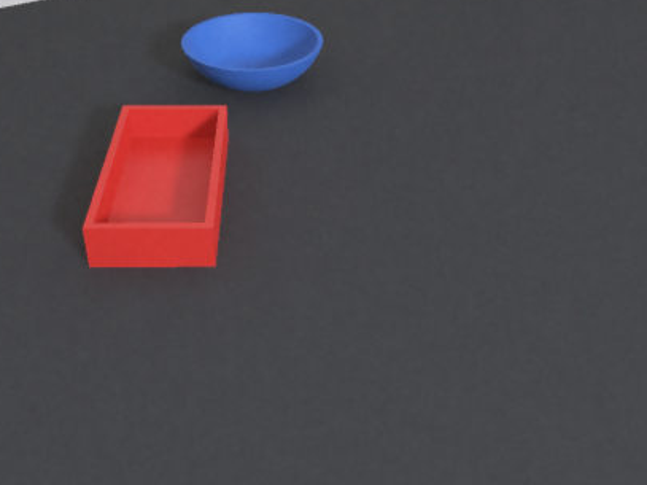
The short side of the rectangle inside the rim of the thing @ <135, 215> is 4.7 centimetres.
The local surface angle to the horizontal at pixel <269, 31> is 57°.
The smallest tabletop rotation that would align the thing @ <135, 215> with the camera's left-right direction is 87°.
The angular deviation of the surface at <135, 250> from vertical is 0°.
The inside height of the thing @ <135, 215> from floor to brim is 1.7 centimetres.
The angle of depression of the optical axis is 38°.
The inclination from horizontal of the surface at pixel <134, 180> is 0°.
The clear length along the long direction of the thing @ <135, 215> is 9.9 centimetres.
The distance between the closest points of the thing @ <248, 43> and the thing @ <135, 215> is 3.3 centimetres.
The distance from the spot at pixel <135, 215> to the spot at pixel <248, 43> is 18.4 centimetres.
